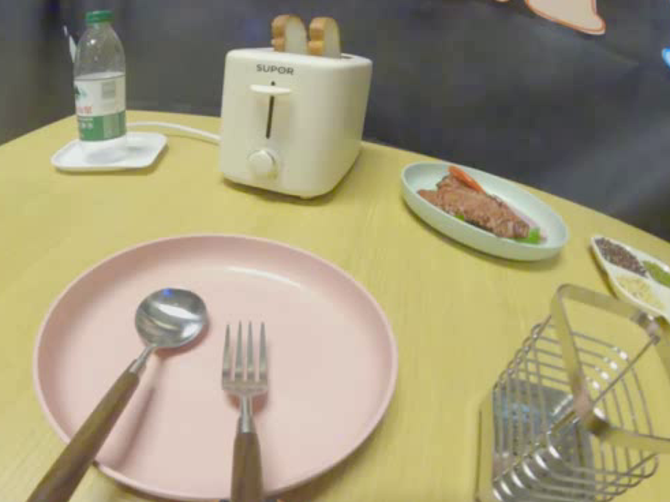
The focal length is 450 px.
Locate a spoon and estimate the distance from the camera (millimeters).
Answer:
(138, 367), 205 millimeters

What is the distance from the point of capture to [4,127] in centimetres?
73.0

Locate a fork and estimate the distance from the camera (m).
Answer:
(244, 367), 0.237 m

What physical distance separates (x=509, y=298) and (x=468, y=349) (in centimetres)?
10.5

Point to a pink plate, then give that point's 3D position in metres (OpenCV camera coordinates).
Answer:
(314, 367), at (-0.011, 0.078, 0.255)

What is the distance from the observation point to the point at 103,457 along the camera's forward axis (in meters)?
0.17

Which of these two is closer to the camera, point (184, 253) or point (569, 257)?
point (184, 253)

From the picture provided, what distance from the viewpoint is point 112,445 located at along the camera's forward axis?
17.8 cm

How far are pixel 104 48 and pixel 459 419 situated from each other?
1.760 feet

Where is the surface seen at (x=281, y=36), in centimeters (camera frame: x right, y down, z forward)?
(-4.5, -28.0, 44.7)

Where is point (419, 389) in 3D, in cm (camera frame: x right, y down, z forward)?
(5.5, 9.6, 26.3)

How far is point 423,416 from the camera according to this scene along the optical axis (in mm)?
243

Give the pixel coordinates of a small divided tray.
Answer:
[648,283]

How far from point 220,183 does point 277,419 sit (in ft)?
1.14

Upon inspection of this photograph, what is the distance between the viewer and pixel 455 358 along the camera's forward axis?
11.71 inches

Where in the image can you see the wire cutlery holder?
(580, 409)

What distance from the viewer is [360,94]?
1.608ft

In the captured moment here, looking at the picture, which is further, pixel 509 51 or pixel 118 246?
pixel 509 51

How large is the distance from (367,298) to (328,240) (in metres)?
0.13

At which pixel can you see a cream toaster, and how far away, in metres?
(295, 116), 0.406 metres

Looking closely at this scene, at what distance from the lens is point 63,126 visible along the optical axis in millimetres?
656

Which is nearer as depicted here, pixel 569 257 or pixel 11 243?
pixel 11 243

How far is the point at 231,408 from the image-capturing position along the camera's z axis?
0.22m
